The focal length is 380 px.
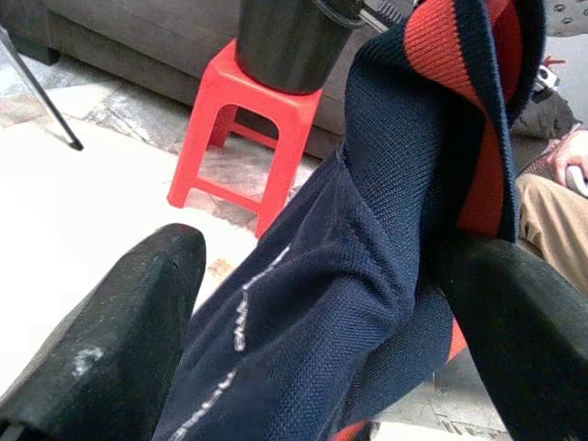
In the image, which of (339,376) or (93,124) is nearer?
(339,376)

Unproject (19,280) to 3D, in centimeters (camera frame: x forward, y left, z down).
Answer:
(79.7, 60.2, 13.1)

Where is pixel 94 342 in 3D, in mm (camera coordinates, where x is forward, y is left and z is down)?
(55, 30, 18)

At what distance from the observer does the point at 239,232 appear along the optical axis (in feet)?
3.467

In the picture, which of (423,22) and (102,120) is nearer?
(423,22)

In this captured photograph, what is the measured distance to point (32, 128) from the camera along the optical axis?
1.057 meters

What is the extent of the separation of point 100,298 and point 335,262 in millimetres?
45

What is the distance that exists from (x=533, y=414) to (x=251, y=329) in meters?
0.065

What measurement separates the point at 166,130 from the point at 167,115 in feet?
0.270

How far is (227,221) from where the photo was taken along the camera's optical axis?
1070 mm

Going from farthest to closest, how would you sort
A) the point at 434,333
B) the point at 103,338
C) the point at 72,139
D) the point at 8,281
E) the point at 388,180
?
the point at 72,139, the point at 8,281, the point at 434,333, the point at 388,180, the point at 103,338

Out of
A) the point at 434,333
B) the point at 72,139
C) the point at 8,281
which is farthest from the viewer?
the point at 72,139

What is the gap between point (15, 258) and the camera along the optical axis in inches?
32.37

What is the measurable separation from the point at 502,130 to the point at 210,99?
86.0 cm

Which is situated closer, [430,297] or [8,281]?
[430,297]

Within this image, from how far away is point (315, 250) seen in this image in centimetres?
8.7

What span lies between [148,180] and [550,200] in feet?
3.305

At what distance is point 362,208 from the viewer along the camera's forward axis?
0.263 ft

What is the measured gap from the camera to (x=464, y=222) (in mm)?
89

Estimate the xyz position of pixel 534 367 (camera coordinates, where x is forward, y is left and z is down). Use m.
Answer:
(0.064, -0.041, 0.026)

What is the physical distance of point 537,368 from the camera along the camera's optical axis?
0.207 ft

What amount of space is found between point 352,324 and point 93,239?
973mm

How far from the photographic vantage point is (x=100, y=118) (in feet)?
3.841
